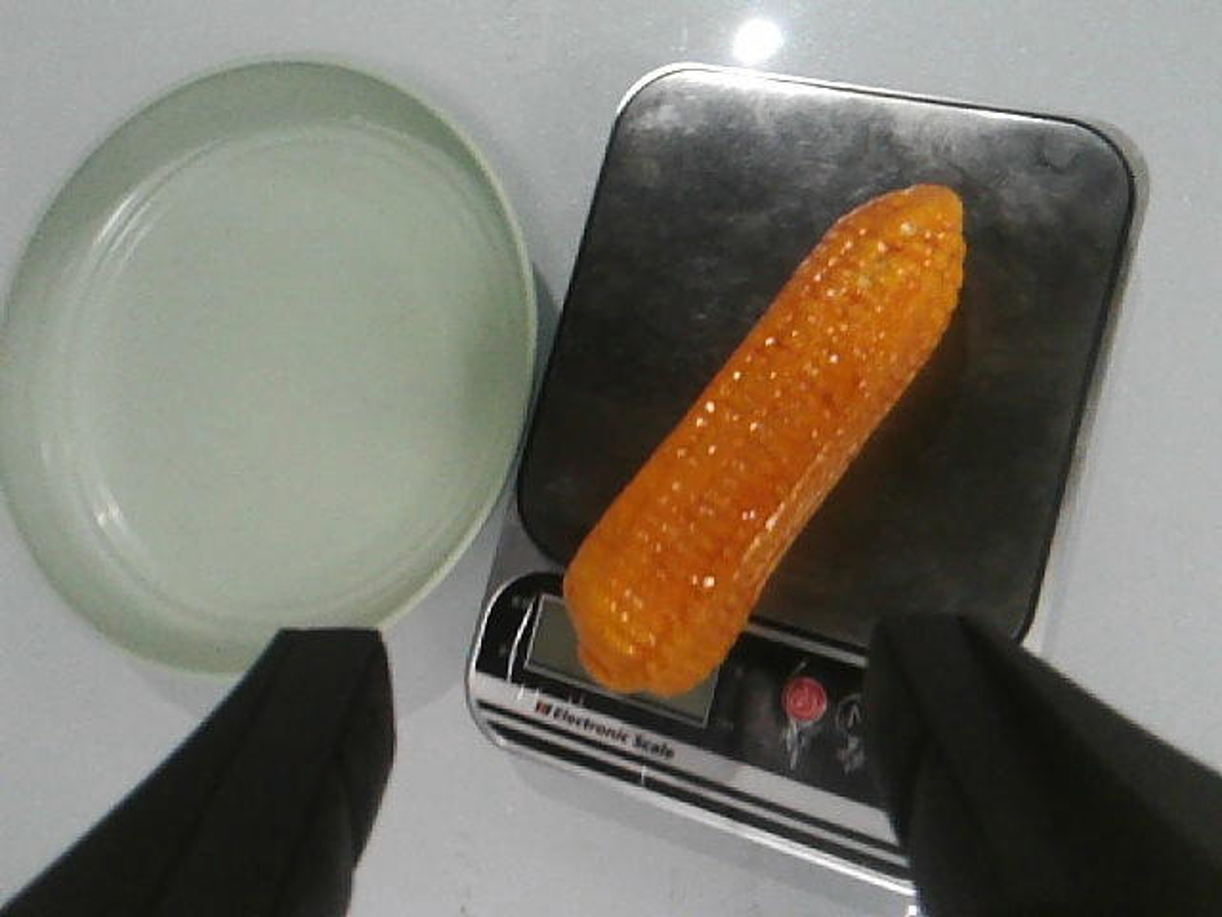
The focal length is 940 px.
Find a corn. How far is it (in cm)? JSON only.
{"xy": [663, 583], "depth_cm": 20.9}
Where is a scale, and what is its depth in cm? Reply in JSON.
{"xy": [732, 167], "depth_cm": 25.6}
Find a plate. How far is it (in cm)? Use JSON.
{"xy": [270, 329], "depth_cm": 32.0}
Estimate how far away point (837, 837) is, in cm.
24.5
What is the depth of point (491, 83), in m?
0.32
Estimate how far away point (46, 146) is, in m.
0.37
